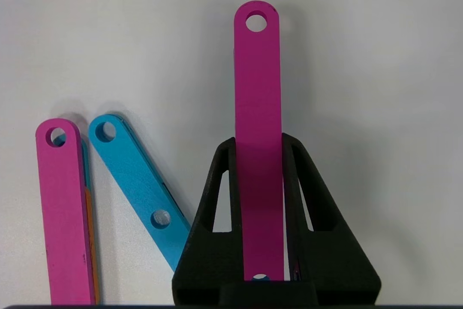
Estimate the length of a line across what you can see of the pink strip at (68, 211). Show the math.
Physical size ≈ 2.1 cm
Edge pixels: (42, 213), (87, 210)
Size in the image = √((87 - 42)² + (213 - 210)²) = 45 px
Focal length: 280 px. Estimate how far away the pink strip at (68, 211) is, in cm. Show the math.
Depth = focal length · physical size / size in the image = 280 · 2.1 / 45 = 13.1 cm
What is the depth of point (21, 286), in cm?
14.7
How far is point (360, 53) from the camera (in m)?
0.143
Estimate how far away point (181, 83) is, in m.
0.143
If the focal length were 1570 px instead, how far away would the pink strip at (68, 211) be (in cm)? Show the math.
Depth = focal length · physical size / size in the image = 1570 · 2.1 / 45 = 73.3 cm
